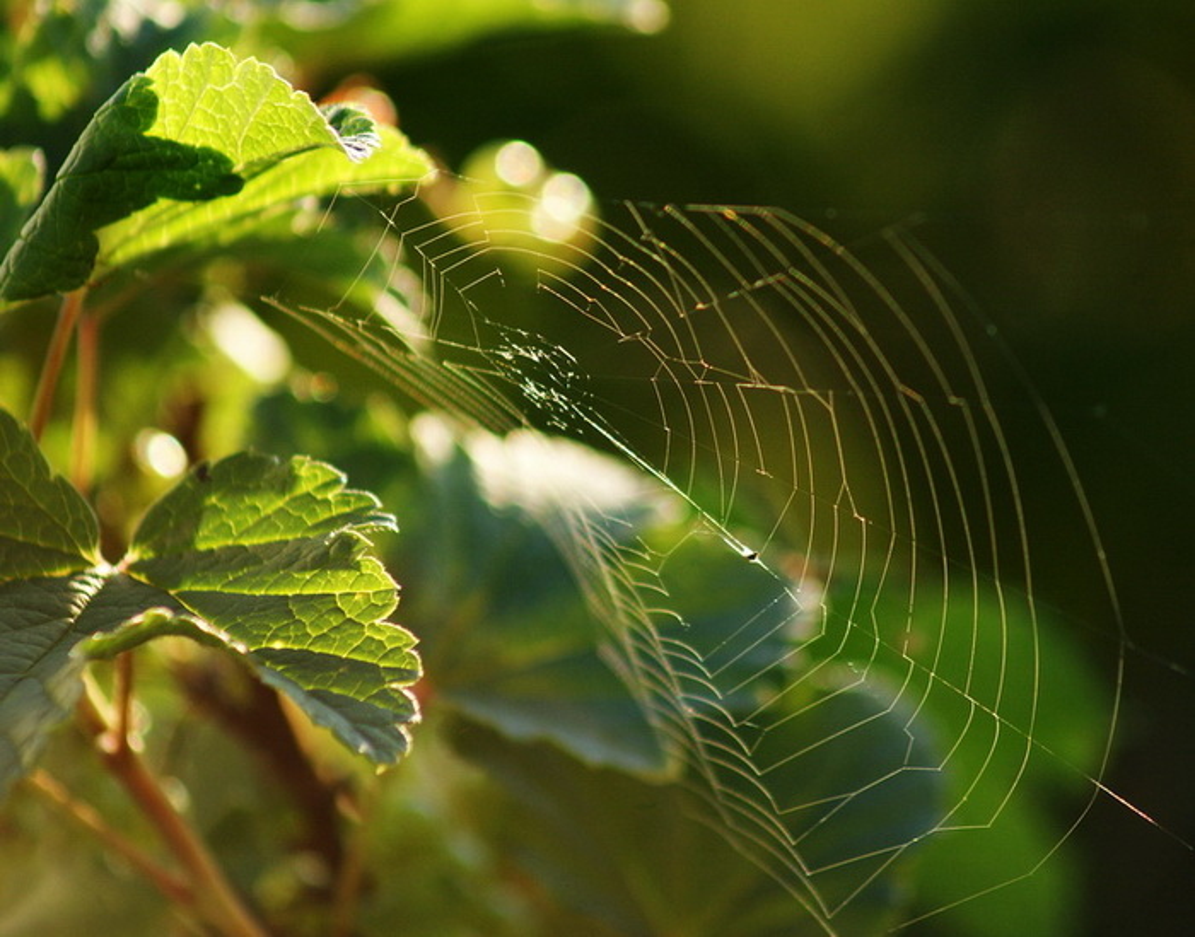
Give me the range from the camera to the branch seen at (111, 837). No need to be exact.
27 centimeters

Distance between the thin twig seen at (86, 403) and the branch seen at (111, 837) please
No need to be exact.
6 centimeters

